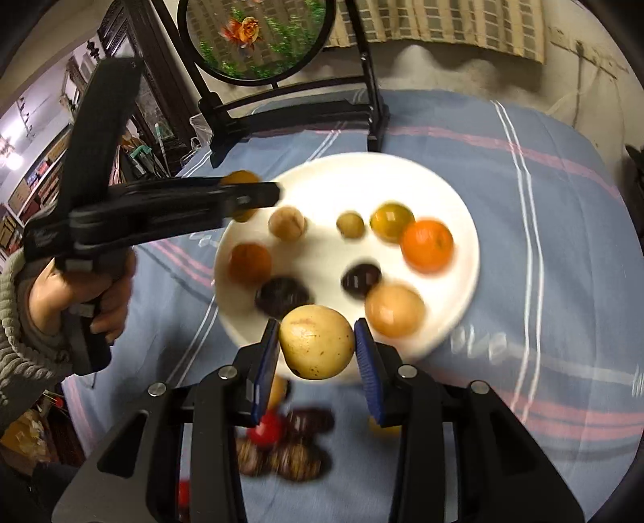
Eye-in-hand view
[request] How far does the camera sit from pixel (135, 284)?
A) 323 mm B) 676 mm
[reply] A)
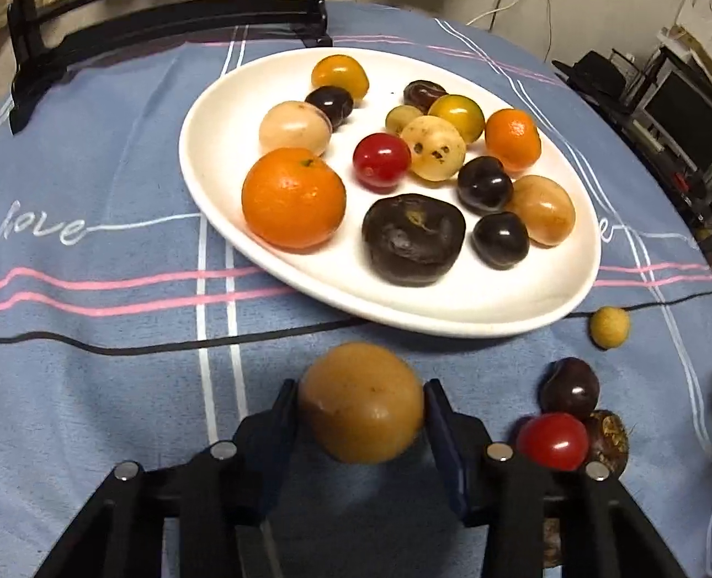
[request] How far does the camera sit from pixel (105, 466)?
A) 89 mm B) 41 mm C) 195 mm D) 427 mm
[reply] A)
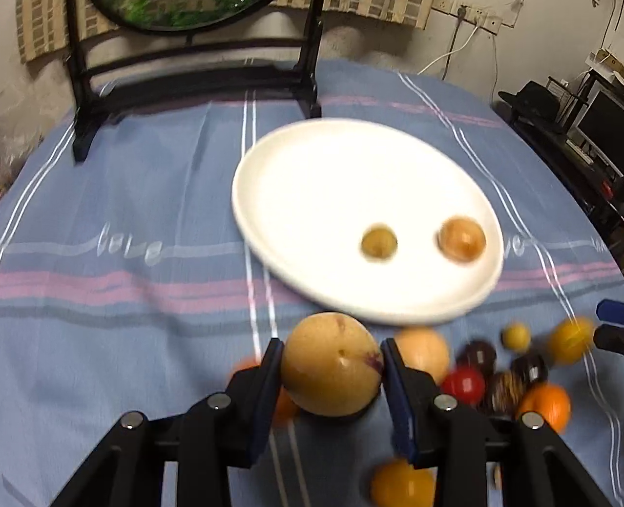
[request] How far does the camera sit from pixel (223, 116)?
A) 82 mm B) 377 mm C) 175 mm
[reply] B)
